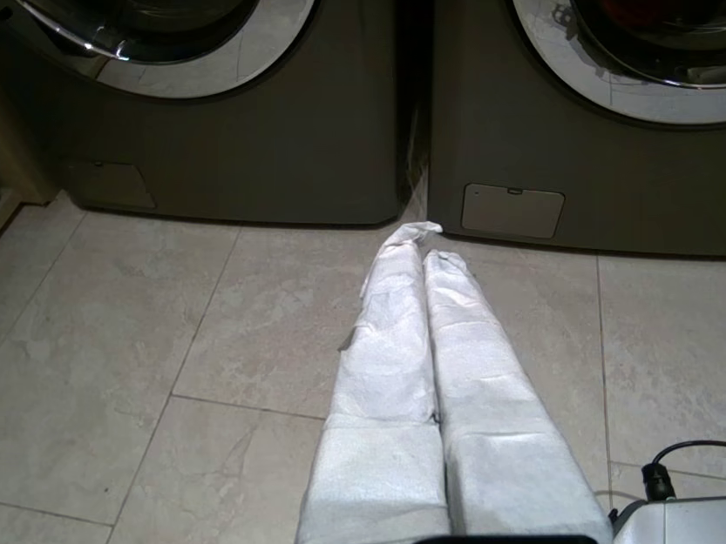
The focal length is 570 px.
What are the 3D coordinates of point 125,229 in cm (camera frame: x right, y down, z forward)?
(-47.7, -8.4, 114.2)

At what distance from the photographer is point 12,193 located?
3.744ft

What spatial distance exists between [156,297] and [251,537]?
1.547 ft

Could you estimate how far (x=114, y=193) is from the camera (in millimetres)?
1096

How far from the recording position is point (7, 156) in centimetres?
105.9

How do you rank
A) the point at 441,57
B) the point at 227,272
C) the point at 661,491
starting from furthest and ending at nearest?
the point at 227,272, the point at 441,57, the point at 661,491

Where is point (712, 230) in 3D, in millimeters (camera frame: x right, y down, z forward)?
(577, -69, 927)

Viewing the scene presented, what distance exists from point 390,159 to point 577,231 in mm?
346

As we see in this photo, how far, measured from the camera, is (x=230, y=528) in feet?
2.57

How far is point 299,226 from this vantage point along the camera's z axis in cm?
111.9

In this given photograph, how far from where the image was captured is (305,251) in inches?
42.58

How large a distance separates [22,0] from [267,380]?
643mm

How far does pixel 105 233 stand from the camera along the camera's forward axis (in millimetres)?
1137

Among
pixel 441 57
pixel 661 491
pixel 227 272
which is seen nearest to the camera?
pixel 661 491

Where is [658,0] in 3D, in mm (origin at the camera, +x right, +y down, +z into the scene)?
(354, -325, 681)

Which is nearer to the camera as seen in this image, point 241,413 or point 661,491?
point 661,491

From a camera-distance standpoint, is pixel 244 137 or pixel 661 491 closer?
pixel 661 491

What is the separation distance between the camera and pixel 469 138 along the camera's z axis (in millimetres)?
870

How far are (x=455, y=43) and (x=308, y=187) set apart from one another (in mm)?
378

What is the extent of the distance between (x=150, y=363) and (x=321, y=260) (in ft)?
1.15

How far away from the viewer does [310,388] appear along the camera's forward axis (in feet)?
2.97

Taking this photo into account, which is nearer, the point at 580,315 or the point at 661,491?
the point at 661,491

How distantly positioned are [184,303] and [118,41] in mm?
439
